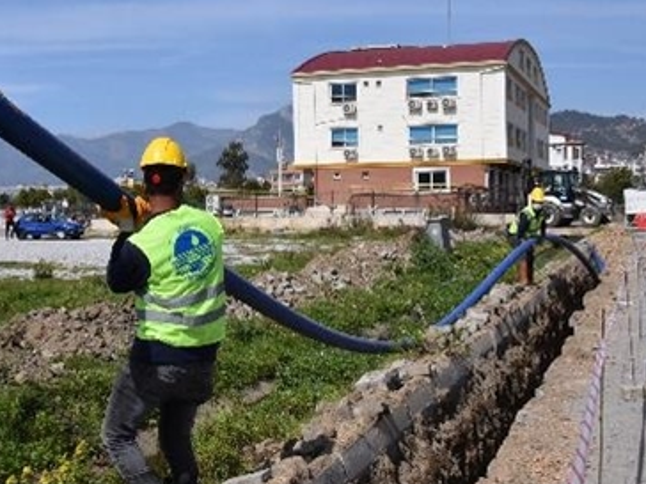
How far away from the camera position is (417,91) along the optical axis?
60888 mm

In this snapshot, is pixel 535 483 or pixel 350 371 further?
pixel 350 371

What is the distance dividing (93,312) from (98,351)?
165cm

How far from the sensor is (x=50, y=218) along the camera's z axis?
1933 inches

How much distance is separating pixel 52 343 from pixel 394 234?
27829 millimetres

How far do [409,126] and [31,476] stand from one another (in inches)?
2155

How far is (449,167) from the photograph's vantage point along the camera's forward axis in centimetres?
6046

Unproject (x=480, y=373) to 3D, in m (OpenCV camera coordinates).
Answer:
(1.28, 1.07, 9.77)

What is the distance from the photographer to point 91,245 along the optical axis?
138ft

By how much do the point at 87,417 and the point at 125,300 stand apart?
6.66 metres

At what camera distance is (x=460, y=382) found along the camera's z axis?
9023 millimetres

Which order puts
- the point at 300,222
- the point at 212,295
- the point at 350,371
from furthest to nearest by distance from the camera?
the point at 300,222 > the point at 350,371 > the point at 212,295

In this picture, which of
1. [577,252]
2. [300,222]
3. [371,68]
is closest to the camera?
[577,252]

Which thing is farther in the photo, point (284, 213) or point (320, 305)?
point (284, 213)

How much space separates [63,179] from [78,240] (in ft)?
143

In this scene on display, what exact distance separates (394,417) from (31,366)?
507 cm

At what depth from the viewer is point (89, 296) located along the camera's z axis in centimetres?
1886

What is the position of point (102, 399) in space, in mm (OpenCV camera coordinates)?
(-1900, 1360, 10064)

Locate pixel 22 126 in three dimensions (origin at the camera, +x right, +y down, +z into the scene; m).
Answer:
(-1.18, -0.45, 4.59)

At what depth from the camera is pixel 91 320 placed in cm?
1400

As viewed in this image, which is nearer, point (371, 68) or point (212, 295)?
point (212, 295)

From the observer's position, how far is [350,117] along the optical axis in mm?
61314

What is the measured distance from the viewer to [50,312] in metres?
14.4
